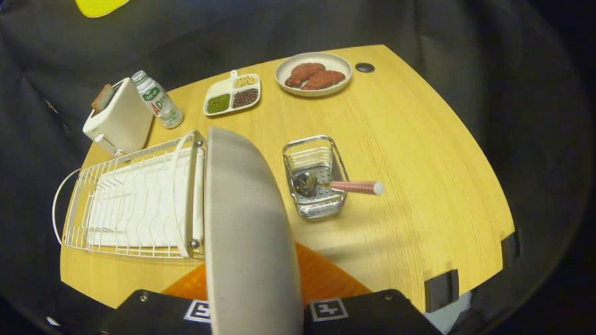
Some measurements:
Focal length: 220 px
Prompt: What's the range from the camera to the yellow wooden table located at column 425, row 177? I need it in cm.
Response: 34

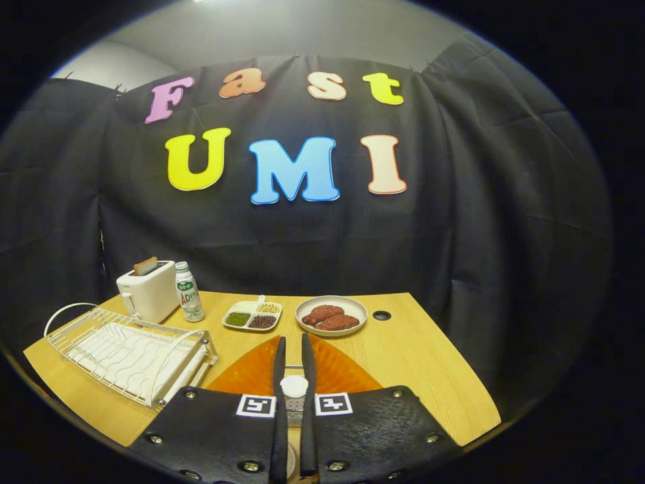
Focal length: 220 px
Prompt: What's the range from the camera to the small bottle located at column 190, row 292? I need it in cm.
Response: 49

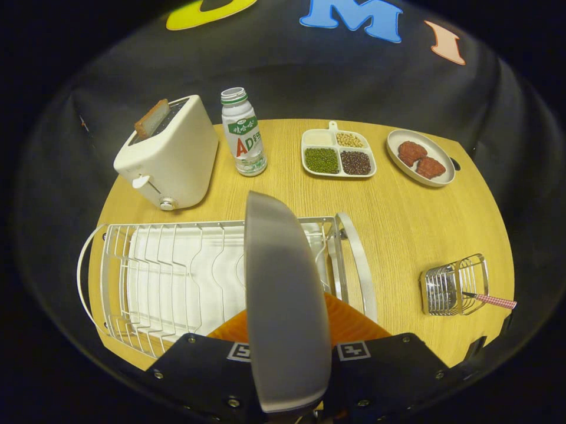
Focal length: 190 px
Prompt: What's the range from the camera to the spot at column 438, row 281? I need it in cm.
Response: 20

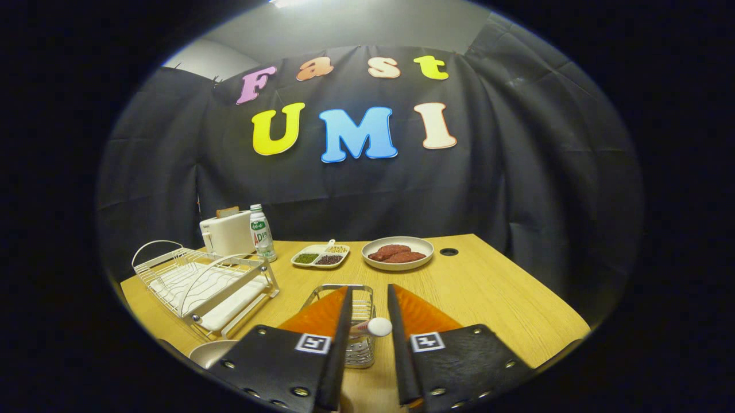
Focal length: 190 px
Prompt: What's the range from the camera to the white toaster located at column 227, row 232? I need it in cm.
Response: 43

